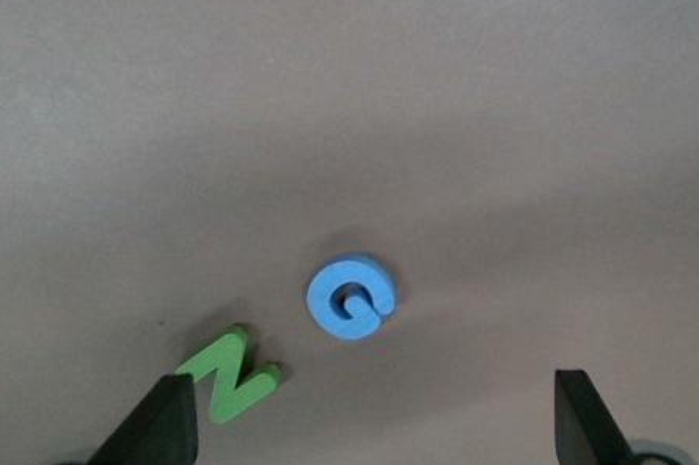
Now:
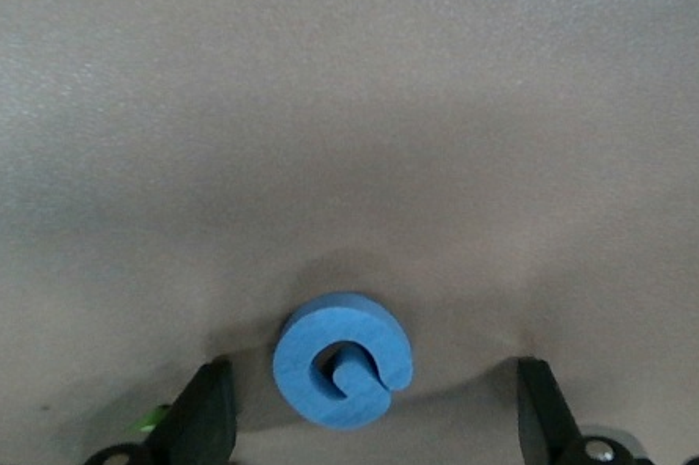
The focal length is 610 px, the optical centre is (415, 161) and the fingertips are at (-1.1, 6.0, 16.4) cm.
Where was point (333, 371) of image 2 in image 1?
[344, 301]
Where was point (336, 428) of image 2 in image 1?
[347, 337]
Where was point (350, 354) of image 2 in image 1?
[355, 291]
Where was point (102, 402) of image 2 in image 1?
[197, 321]
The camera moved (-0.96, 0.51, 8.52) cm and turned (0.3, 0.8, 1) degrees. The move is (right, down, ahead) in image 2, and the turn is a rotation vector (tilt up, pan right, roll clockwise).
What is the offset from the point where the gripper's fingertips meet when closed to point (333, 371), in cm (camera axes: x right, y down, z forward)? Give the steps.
Same point in image 1: (344, 301)
Lens distortion: small
With the camera's turn undone = (344, 301) rotated by (-0.3, -0.8, -1) degrees = (338, 306)
Shift in y = 306 - 371 = -65 px
Pixels from centre = 306 - 161 = 145 px
Depth = (focal length × move down - pixels from centre × move ahead) / shift = (610 × 0.51 - 145 × 8.52) / (-65) = (311.1 - 1235.4) / (-65) = -924.3 / (-65) = 14.2 cm
Right of the camera = (x - centre x) × depth / focal length = (333 - 415) × 14.2 / 610 = -1.9 cm
Down from the camera = (y - centre y) × depth / focal length = (371 - 161) × 14.2 / 610 = 4.9 cm
Offset = (right, down, depth) - fingertips = (-1.9, 4.9, 14.2) - (-1.1, 6.0, 16.4) = (-0.8, -1.1, -2.2) cm
Between the fingers? maybe
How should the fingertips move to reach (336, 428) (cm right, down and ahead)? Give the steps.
Same point in image 1: (347, 337)
Lens distortion: small
With the camera's turn undone = (347, 337) rotated by (-0.3, -0.8, -1) degrees = (341, 342)
Shift in y = 342 - 428 = -86 px
Pixels from centre = 342 - 161 = 181 px
Depth = (focal length × move down - pixels from centre × move ahead) / shift = (610 × 0.51 - 181 × 8.52) / (-86) = (311.1 - 1542.12) / (-86) = -1231.02 / (-86) = 14.3 cm
Right of the camera = (x - centre x) × depth / focal length = (336 - 415) × 14.3 / 610 = -1.9 cm
Down from the camera = (y - centre y) × depth / focal length = (428 - 161) × 14.3 / 610 = 6.3 cm
Offset = (right, down, depth) - fingertips = (-1.9, 6.3, 14.3) - (-1.1, 6.0, 16.4) = (-0.8, 0.3, -2.1) cm
Between the fingers? yes
